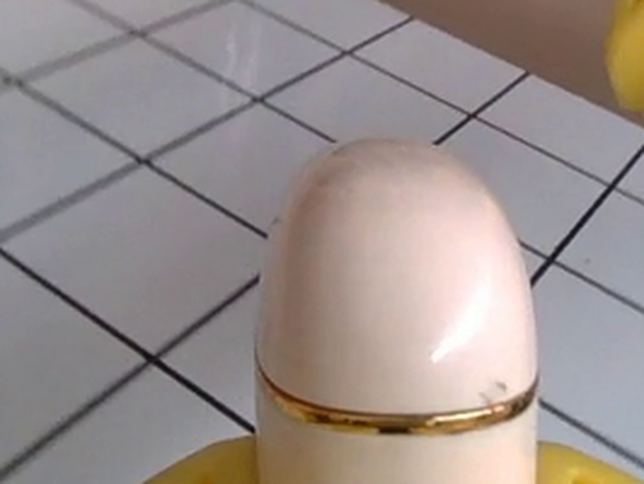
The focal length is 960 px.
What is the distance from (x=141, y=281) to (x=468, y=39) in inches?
16.79

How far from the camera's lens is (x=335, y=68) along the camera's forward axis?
2.074 feet

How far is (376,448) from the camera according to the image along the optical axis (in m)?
0.066

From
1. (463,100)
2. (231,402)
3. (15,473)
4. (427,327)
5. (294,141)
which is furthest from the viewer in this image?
(463,100)

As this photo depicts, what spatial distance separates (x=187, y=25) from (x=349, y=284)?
59.9 cm

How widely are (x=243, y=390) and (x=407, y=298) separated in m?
0.344

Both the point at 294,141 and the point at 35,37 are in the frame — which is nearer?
the point at 294,141

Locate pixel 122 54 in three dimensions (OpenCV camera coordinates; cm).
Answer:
(-12.4, -11.7, 59.2)

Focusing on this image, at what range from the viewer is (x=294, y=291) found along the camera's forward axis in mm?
70

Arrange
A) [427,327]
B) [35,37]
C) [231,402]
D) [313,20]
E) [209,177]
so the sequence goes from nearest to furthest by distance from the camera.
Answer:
[427,327], [231,402], [209,177], [35,37], [313,20]

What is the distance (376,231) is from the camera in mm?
69

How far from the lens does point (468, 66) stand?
67.4 cm

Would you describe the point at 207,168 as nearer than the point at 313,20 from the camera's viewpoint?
Yes

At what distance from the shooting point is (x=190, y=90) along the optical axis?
57.7 cm

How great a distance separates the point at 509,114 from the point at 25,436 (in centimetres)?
38.6

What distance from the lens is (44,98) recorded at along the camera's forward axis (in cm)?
54.1

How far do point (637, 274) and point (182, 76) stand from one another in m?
0.293

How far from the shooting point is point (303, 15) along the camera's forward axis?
0.685 m

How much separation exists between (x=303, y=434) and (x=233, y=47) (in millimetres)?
581

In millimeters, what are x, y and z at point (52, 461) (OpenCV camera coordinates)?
(-98, 79, 361)

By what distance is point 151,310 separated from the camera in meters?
0.429

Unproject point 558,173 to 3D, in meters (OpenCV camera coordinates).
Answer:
(0.146, -0.043, 0.584)
